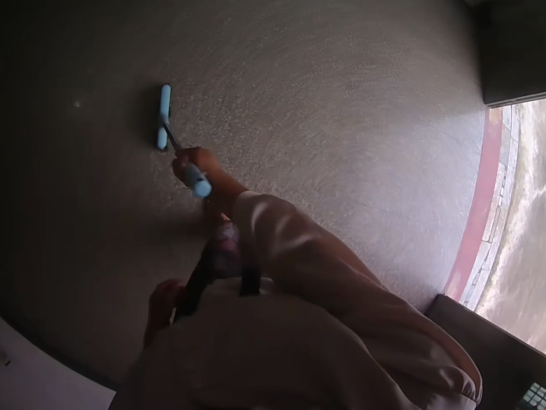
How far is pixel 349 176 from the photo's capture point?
4.396 feet

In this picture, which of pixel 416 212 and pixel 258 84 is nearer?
pixel 258 84

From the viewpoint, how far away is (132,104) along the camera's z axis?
120.1 centimetres

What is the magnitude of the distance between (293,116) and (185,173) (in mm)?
936

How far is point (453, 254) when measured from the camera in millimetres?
1562

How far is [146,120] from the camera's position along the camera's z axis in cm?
118.3

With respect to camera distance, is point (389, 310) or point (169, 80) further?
point (169, 80)

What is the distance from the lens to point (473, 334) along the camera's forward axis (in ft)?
3.859

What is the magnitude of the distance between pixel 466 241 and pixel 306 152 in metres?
1.470

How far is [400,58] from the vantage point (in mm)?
1283

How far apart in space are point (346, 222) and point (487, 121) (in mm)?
1493

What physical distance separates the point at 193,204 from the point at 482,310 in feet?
9.546

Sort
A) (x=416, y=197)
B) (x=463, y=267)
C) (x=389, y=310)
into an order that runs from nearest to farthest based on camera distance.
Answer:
(x=389, y=310)
(x=416, y=197)
(x=463, y=267)

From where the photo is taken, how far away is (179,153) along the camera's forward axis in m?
0.497

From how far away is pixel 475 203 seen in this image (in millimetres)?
1534

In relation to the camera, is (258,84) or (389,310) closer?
(389,310)

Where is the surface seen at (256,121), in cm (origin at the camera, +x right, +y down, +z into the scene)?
(-8.4, -41.4, 124.6)

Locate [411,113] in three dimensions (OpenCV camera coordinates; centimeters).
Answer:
(84.3, -53.8, 134.8)

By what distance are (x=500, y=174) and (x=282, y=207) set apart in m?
2.256

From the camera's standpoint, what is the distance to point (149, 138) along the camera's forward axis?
1194mm

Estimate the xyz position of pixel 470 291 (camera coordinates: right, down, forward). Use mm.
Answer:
(1721, 827, 1717)

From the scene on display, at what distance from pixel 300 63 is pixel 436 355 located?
54.51 inches

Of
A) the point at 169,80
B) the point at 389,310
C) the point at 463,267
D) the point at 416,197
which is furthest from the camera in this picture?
the point at 463,267
